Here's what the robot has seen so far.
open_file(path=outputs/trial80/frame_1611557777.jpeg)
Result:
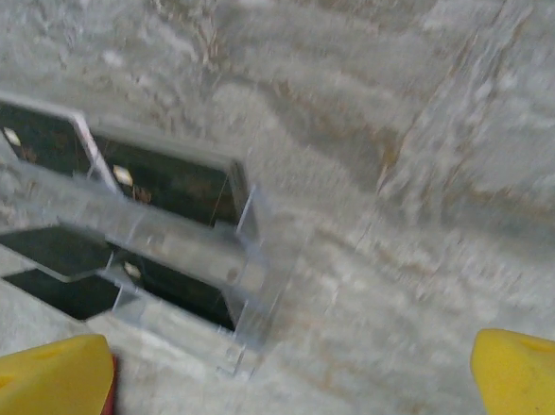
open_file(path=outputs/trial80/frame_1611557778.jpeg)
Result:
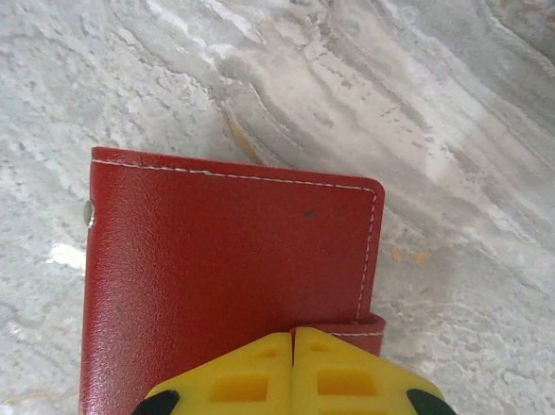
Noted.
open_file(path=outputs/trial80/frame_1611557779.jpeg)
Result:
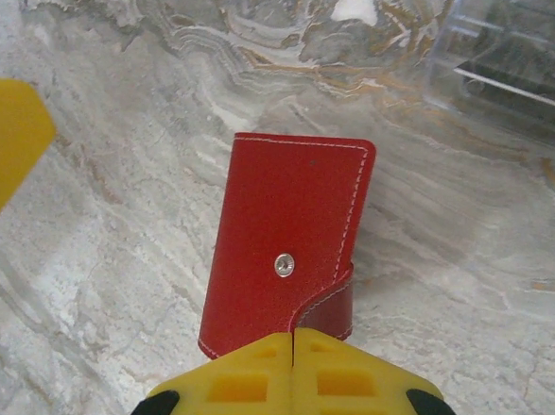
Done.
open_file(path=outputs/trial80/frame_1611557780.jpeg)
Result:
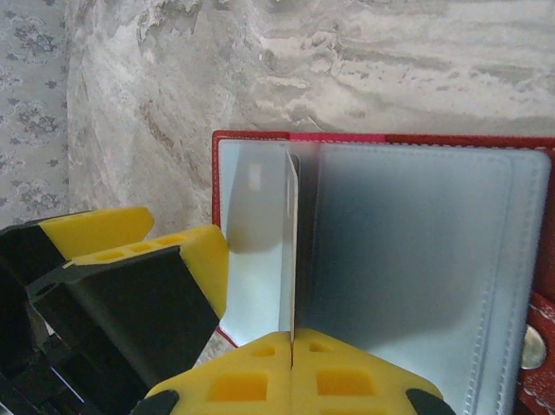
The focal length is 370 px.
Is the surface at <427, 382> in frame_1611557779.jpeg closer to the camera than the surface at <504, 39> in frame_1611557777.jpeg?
yes

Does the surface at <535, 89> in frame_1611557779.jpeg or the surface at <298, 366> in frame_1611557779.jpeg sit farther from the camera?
surface at <535, 89> in frame_1611557779.jpeg

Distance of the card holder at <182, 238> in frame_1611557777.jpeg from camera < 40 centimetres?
yes

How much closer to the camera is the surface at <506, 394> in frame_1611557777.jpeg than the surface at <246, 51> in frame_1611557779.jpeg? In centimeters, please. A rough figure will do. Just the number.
11

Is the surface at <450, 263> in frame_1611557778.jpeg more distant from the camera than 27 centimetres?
no

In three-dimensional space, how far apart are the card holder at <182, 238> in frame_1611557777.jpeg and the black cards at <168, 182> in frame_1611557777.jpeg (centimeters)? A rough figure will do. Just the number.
11

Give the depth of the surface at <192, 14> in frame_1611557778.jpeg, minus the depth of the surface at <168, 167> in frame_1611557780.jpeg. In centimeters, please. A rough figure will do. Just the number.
-14

